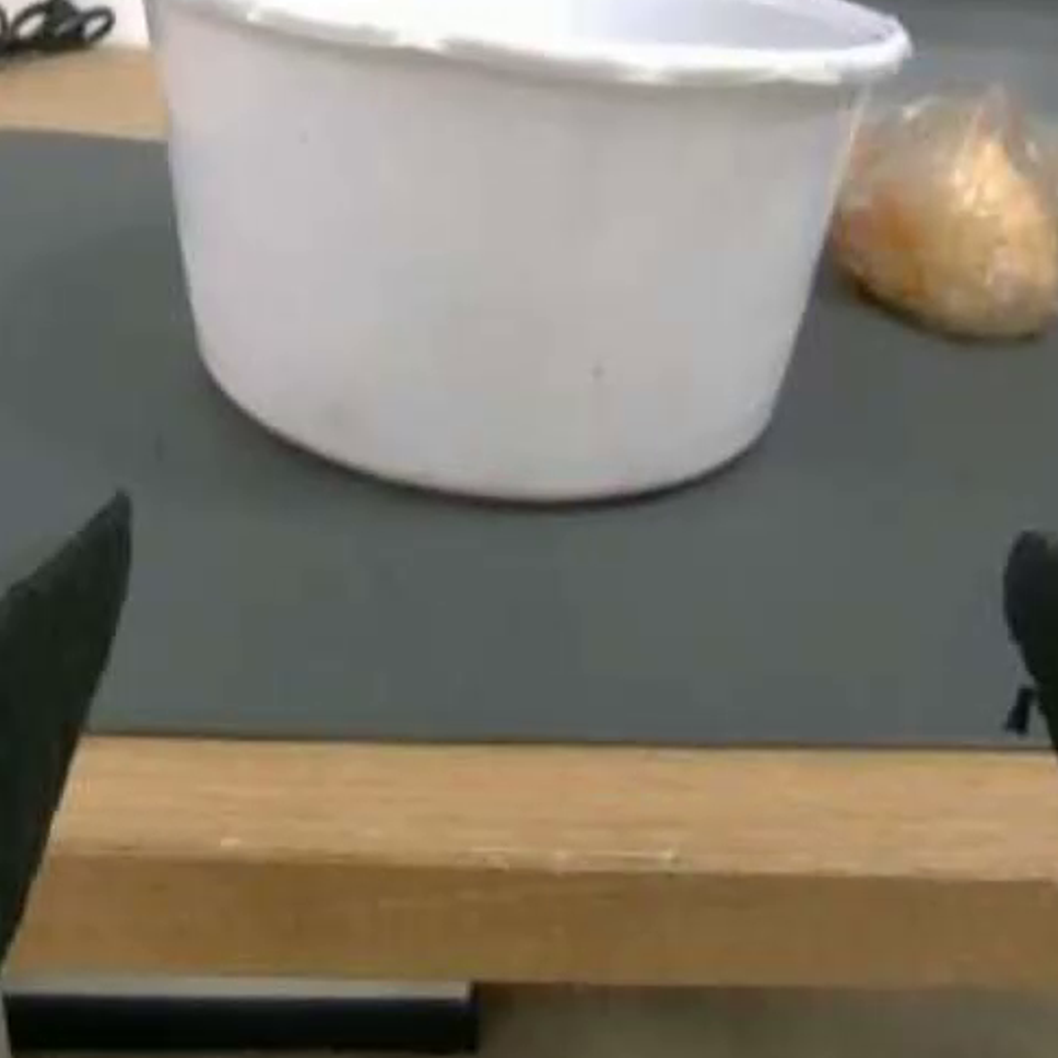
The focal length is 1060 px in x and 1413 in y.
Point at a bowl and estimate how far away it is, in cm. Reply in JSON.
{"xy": [527, 224], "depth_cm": 25.1}
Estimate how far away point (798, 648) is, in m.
0.269
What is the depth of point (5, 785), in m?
0.095
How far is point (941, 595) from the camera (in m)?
0.292
